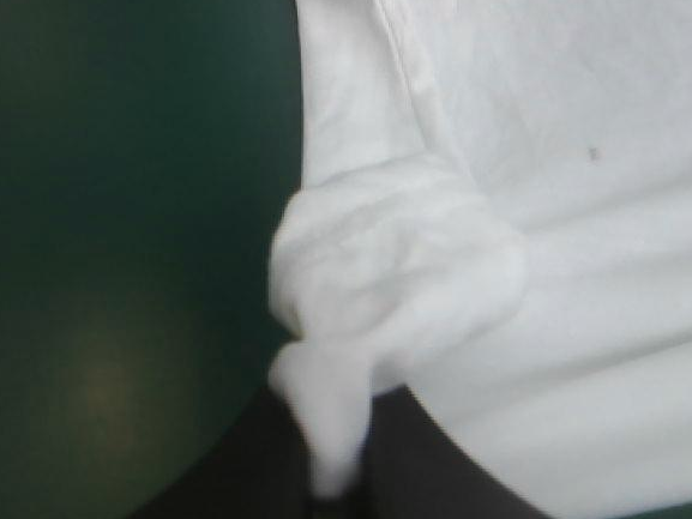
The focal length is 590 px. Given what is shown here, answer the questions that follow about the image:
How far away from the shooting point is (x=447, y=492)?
0.228 feet

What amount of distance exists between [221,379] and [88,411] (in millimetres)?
58

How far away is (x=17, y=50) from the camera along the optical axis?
254 mm

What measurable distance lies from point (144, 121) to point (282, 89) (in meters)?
0.061

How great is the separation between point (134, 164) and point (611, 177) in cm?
19.7

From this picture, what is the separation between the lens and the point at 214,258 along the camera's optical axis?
0.251 metres

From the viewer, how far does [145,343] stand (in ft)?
0.829

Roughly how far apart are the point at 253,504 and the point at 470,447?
157mm

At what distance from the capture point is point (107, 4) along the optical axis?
25.3 cm

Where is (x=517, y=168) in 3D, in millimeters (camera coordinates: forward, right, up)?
(241, 69, 37)

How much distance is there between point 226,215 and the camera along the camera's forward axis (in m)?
0.251

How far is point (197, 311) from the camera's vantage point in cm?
25.1

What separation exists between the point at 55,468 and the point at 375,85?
0.685ft

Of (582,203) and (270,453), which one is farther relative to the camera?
(582,203)

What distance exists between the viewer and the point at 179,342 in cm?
25.2

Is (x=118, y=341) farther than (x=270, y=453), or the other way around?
(x=118, y=341)

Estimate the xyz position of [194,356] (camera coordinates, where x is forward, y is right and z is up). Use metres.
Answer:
(0.251, -0.063, -0.041)

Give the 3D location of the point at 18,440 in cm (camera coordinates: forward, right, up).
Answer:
(25.4, -13.8, -7.6)

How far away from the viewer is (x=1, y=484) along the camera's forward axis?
9.99 inches

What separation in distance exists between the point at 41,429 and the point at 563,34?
278 millimetres
